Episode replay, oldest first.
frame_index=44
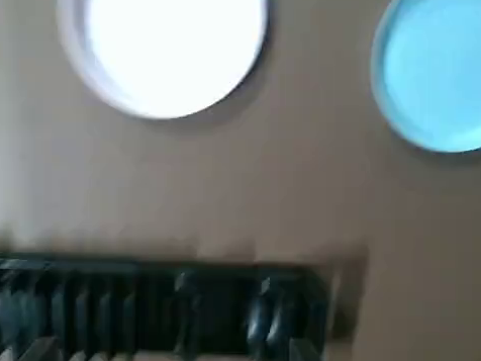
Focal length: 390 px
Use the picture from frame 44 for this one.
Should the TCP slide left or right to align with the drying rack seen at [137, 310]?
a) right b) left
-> b)
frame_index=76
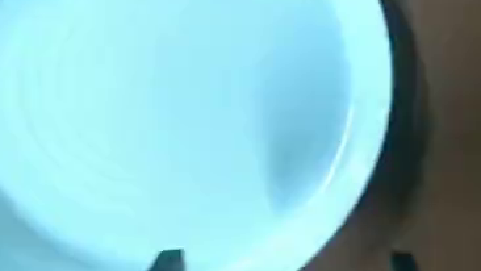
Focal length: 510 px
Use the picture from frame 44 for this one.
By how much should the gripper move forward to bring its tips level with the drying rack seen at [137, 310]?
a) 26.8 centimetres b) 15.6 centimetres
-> a)
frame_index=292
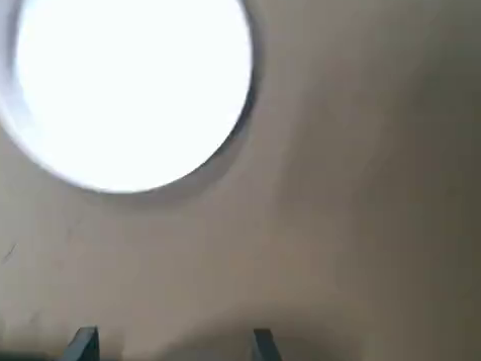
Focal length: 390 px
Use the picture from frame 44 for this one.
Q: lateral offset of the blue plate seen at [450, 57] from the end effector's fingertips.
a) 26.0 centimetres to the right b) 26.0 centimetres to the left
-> a)
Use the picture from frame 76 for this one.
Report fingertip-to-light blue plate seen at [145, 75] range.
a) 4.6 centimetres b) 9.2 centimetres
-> b)
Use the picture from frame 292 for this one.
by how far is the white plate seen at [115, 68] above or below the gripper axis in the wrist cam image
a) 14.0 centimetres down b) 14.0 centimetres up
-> b)
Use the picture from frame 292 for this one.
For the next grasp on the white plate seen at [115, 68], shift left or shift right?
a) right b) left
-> b)
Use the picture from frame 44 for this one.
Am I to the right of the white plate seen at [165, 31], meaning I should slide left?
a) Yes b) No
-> a)
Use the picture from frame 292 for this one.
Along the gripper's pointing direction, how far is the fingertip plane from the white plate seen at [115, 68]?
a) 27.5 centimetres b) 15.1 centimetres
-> b)
